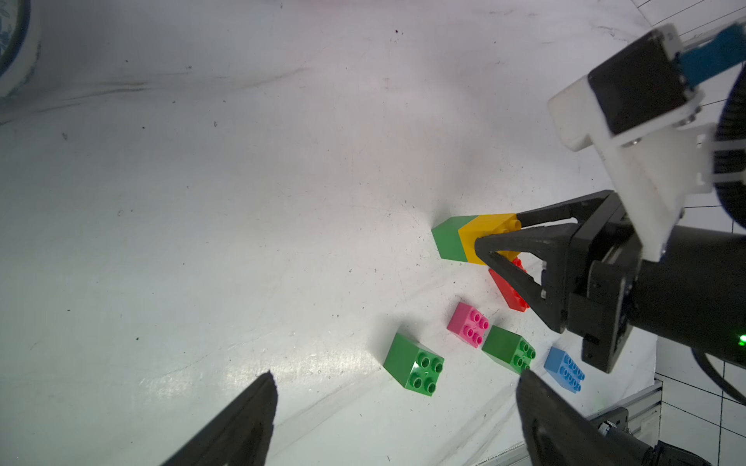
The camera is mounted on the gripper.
1. Q: how far are the fingertips from the green cube at <413, 363> (inches)?
5.2
2. if the hand moves 10 inches straight ahead, does it still fall short of the pink cube at <470, 324>
Write 1 for yes and 0 for no.
0
3. Say how far the tool tip is from the blue brick at <560, 366>. [inches]
14.6
4. Should the TCP slide left or right to align with the pink cube at <470, 324>?
right
